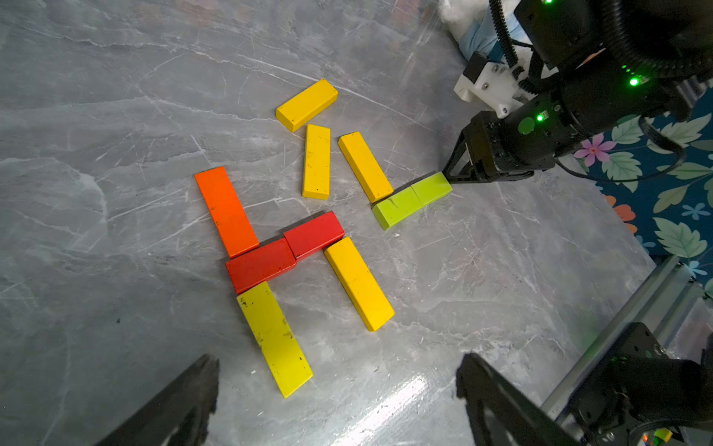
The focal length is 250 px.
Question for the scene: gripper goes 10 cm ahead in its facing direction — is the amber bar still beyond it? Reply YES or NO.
YES
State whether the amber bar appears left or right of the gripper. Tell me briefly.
Right!
